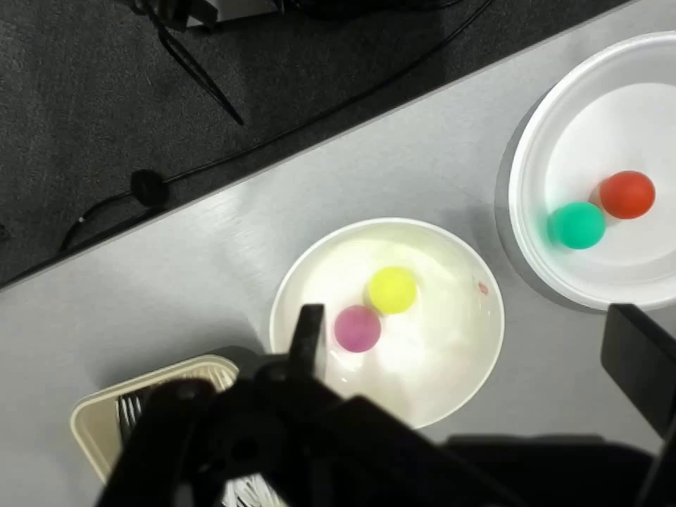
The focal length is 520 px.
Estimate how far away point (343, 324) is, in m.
0.43
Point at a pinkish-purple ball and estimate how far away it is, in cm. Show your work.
Position in the image: (357, 329)
Edge pixels: (357, 305), (357, 353)
Apparent span = 353 - 305 = 48 px
Real span ~ 4.0 cm
Distance from the camera = focal length * real span / apparent span = 520 * 4.0 / 48 = 43.3 cm
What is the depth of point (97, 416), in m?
0.45
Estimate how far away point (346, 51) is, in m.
1.16
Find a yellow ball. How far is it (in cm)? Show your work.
Position in the image: (392, 289)
Edge pixels: (392, 265), (392, 315)
Apparent span = 315 - 265 = 50 px
Real span ~ 4.0 cm
Distance from the camera = focal length * real span / apparent span = 520 * 4.0 / 50 = 41.6 cm
